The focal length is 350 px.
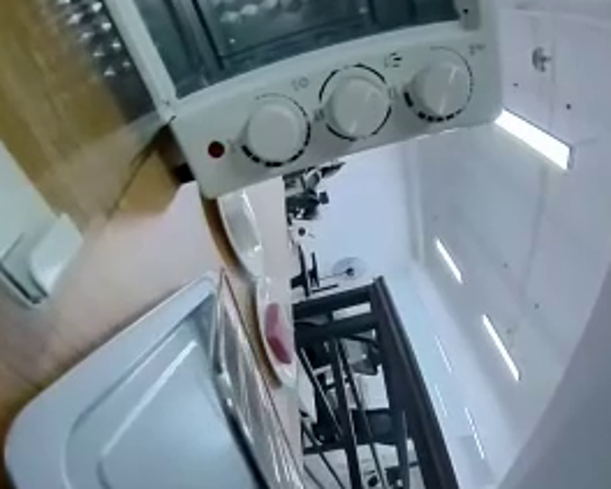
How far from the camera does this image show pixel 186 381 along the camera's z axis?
212 mm

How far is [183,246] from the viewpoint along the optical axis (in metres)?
0.29

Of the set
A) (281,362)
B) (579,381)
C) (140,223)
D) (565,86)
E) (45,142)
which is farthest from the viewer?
(565,86)

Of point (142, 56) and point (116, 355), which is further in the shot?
point (142, 56)

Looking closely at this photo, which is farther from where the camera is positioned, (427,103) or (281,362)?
(281,362)

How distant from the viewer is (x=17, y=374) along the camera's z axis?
0.317 feet

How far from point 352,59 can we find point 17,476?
29.2cm

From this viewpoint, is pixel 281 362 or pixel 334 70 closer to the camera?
pixel 334 70

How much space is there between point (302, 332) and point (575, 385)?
2.07 m

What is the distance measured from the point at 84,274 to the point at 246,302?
25.7 cm

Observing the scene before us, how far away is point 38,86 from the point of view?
0.510ft

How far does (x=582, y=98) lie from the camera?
2858mm

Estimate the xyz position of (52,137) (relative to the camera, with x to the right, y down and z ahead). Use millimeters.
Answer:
(-126, -61, 159)

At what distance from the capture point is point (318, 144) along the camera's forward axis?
0.28 meters

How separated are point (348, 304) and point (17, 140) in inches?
48.08

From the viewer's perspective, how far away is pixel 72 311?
0.455 feet

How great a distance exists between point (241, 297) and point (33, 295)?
33.4cm

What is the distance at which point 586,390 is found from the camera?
6.042ft

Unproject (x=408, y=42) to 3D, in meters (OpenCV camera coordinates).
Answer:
(0.072, -0.148, 0.246)

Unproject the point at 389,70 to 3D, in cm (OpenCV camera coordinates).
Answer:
(6.1, -12.9, 25.5)

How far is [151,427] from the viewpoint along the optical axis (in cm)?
15.7

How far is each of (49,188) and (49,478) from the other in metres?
0.13

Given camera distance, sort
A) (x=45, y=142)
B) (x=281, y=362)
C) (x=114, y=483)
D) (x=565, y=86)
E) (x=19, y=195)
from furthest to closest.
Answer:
(x=565, y=86) > (x=281, y=362) > (x=45, y=142) > (x=114, y=483) > (x=19, y=195)
